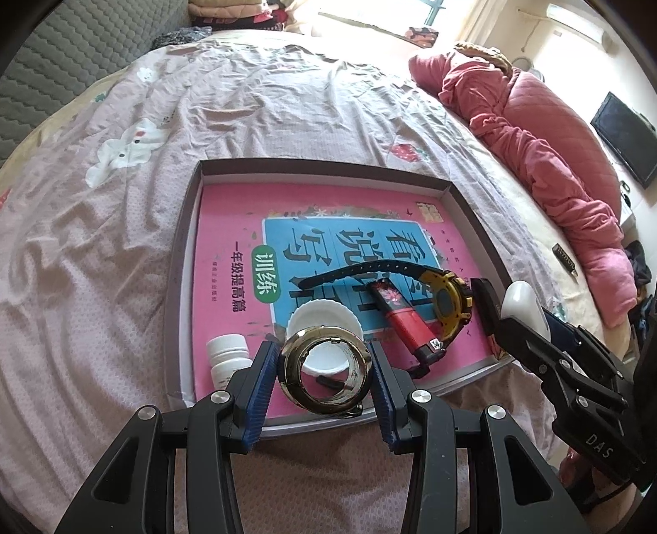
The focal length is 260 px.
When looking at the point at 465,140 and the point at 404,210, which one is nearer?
the point at 404,210

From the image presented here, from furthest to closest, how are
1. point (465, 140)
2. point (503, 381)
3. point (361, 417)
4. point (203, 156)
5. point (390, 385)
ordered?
point (465, 140)
point (203, 156)
point (503, 381)
point (361, 417)
point (390, 385)

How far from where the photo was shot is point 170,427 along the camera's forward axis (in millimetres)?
59

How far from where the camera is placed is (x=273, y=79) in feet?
1.411

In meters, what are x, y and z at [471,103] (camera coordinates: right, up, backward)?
(0.477, 0.553, -0.625)

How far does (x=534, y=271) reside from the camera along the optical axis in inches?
12.33

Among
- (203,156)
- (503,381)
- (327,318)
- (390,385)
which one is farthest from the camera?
(203,156)

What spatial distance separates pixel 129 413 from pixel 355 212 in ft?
0.851

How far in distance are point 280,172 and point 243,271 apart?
11.4cm

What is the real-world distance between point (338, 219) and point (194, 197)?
0.444ft

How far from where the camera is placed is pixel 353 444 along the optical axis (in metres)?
0.138

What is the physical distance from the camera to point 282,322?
0.175 metres

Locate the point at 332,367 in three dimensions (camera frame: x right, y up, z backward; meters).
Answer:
(0.002, -0.062, -0.150)

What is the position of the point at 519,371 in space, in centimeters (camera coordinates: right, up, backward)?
(19.9, -10.5, -19.5)

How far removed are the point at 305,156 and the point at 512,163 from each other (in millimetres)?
668

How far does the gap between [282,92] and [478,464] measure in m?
0.540

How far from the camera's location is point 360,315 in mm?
192

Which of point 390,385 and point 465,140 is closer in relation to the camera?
point 390,385

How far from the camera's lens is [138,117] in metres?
0.267

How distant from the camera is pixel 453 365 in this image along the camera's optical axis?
18.8cm

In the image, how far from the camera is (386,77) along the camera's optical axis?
0.648 metres

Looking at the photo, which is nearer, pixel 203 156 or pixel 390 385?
pixel 390 385

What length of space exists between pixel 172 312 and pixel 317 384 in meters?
0.103
